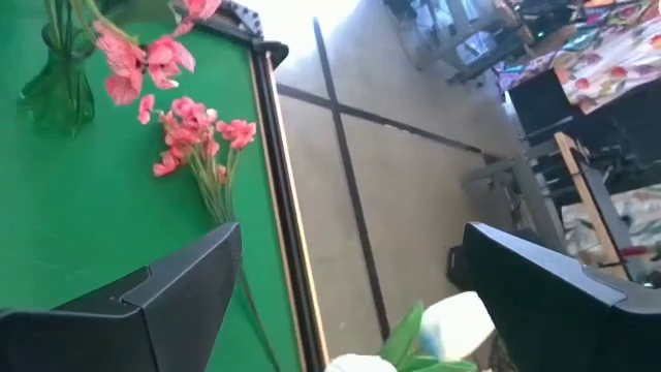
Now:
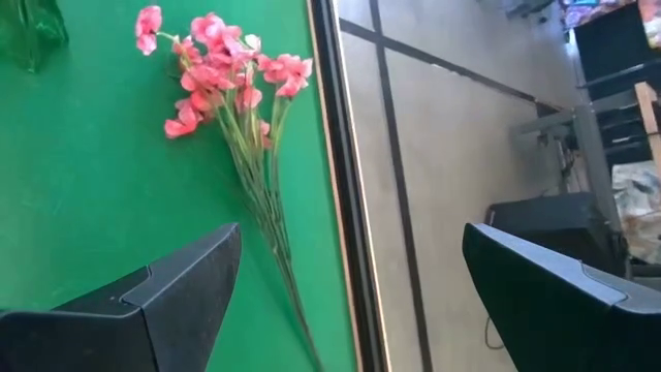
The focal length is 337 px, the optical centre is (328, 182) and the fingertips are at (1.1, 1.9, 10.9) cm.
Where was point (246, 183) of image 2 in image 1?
[209, 205]
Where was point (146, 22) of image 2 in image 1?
[145, 104]
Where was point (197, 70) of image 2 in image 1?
[176, 132]
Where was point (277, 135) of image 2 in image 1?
[231, 174]
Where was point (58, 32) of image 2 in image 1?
[90, 113]
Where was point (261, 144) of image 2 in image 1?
[219, 180]
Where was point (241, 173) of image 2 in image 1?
[205, 198]
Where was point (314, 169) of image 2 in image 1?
[260, 199]
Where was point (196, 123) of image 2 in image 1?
[175, 166]
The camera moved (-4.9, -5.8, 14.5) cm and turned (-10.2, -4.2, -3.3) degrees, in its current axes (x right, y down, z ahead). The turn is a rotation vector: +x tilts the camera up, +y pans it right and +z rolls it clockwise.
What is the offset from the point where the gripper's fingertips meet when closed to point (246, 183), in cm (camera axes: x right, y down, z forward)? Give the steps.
In image 1: (209, 205)
Lens distortion: small
With the camera's turn undone = (209, 205) rotated by (10.2, 4.2, 3.3) degrees = (236, 139)
Disparity in y = 139 - 183 = -44 px
Pixels from centre = 139 - 182 = -43 px
Depth = (focal length × move down - pixels from centre × move ahead) / disparity = (337 × (-5.8) - (-43) × 14.5) / (-44) = (-1954.6 - (-623.5)) / (-44) = -1331.1 / (-44) = 30.3 cm
Right of the camera = (x - centre x) × depth / focal length = (246 - 328) × 30.3 / 337 = -7.4 cm
Down from the camera = (y - centre y) × depth / focal length = (183 - 182) × 30.3 / 337 = 0.1 cm
From the fingertips = (right, down, depth) - fingertips = (-7.4, 0.1, 30.3) - (1.1, 1.9, 10.9) = (-8.5, -1.8, 19.4) cm
Would the fingertips close on that exact spot? no
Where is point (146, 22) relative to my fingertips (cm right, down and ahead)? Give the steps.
In image 1: (145, 104)
Lens distortion: small
With the camera's turn undone = (145, 104) rotated by (10.2, 4.2, 3.3) degrees = (172, 31)
Disparity in x = 172 - 146 = 26 px
Pixels from centre = 172 - 328 = -156 px
Depth = (focal length × move right - pixels from centre × move ahead) / disparity = (337 × (-4.9) - (-156) × 14.5) / 26 = (-1651.3 - (-2262)) / 26 = 610.7 / 26 = 23.5 cm
Right of the camera ≈ -12.9 cm
Down from the camera ≈ -11.4 cm
From the fingertips = (right, down, depth) - fingertips = (-12.9, -11.4, 23.5) - (1.1, 1.9, 10.9) = (-14.0, -13.3, 12.6) cm
Would the fingertips close on that exact spot? no
